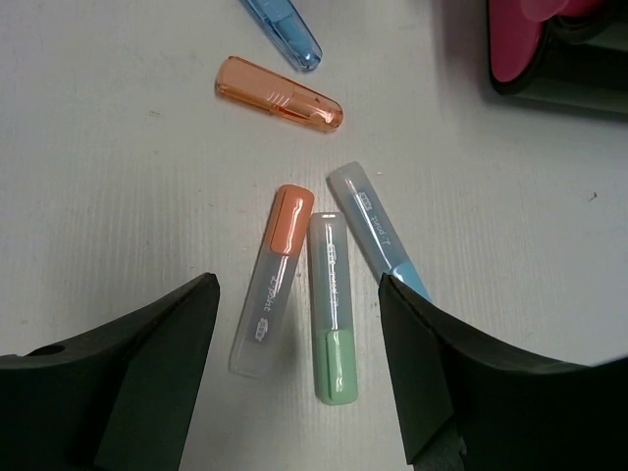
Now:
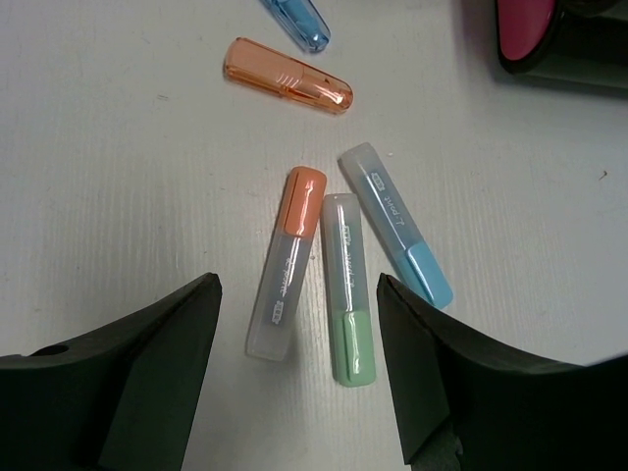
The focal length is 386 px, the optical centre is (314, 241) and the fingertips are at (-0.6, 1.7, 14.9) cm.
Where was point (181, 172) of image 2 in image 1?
[170, 187]
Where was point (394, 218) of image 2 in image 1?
[381, 237]
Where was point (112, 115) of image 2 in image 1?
[104, 130]
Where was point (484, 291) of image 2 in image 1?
[470, 311]
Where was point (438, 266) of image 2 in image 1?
[423, 286]
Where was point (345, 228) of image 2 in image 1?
[331, 246]
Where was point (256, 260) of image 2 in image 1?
[242, 276]
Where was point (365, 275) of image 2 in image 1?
[350, 293]
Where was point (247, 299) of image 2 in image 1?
[232, 316]
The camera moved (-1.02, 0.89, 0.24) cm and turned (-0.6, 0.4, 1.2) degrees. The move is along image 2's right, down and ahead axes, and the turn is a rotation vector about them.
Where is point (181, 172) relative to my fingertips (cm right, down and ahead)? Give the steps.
Same point in image 1: (170, 187)
Lens distortion: small
Without the rotation = (170, 187) rotated by (0.6, -0.4, -1.2) degrees = (166, 186)
Shift in x = 166 - 181 = -15 px
Pixels from centre = 166 - 314 = -148 px
Depth = (focal length · move right - pixels from centre · move ahead) / shift = (386 · (-1.02) - (-148) · 0.24) / (-15) = (-393.72 - (-35.52)) / (-15) = -358.2 / (-15) = 23.9 cm
Right of the camera = (x - centre x) · depth / focal length = (181 - 314) · 23.9 / 386 = -8.2 cm
Down from the camera = (y - centre y) · depth / focal length = (172 - 241) · 23.9 / 386 = -4.3 cm
From the fingertips = (right, down, depth) - fingertips = (-8.2, -4.3, 23.9) - (-0.6, 1.7, 14.9) = (-7.6, -6.0, 9.0) cm
Between the fingers? no
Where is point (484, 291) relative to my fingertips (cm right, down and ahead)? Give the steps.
Same point in image 1: (470, 311)
Lens distortion: small
Without the rotation = (470, 311) rotated by (0.6, -0.4, -1.2) degrees = (468, 303)
Shift in x = 468 - 484 = -16 px
Pixels from centre = 468 - 314 = 154 px
Depth = (focal length · move right - pixels from centre · move ahead) / shift = (386 · (-1.02) - 154 · 0.24) / (-16) = (-393.72 - 36.96) / (-16) = -430.68 / (-16) = 26.9 cm
Right of the camera = (x - centre x) · depth / focal length = (484 - 314) · 26.9 / 386 = 11.8 cm
Down from the camera = (y - centre y) · depth / focal length = (291 - 241) · 26.9 / 386 = 3.5 cm
From the fingertips = (right, down, depth) - fingertips = (11.8, 3.5, 26.9) - (-0.6, 1.7, 14.9) = (12.4, 1.8, 12.0) cm
Between the fingers? no
